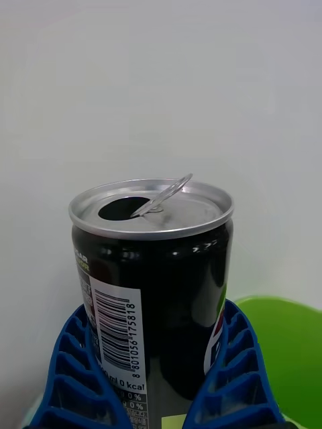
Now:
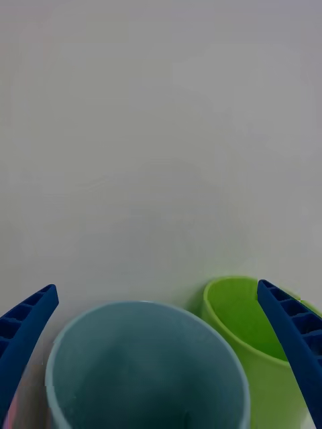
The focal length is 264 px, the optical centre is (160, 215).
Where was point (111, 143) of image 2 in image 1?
[67, 164]
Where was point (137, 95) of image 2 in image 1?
[95, 92]
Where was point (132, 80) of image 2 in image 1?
[85, 71]
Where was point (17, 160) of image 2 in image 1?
out of view
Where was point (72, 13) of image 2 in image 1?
out of view
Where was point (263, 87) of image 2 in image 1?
[282, 57]
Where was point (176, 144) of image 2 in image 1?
[162, 152]
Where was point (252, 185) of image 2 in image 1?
[274, 189]
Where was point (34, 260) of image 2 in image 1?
out of view
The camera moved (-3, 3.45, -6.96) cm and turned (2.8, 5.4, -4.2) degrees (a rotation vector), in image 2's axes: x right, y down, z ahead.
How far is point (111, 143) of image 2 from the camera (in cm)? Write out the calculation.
Same point in image 1: (67, 164)
Lens distortion: small
With the camera's turn undone = (67, 164) rotated by (-2.8, -5.4, 4.2) degrees = (43, 168)
Shift in x = 43 - 111 = -68 px
Pixels from centre = 43 - 160 = -117 px
Depth = (focal length × move right - pixels from centre × move ahead) / shift = (264 × (-3) - (-117) × (-6.96)) / (-68) = (-792 - 814.32) / (-68) = -1606.32 / (-68) = 23.6 cm
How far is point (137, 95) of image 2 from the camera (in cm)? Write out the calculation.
Same point in image 1: (95, 92)
Lens distortion: small
With the camera's turn undone = (95, 92) rotated by (-2.8, -5.4, 4.2) degrees = (79, 99)
Shift in x = 79 - 137 = -58 px
Pixels from centre = 79 - 160 = -81 px
Depth = (focal length × move right - pixels from centre × move ahead) / shift = (264 × (-3) - (-81) × (-6.96)) / (-58) = (-792 - 563.76) / (-58) = -1355.76 / (-58) = 23.4 cm
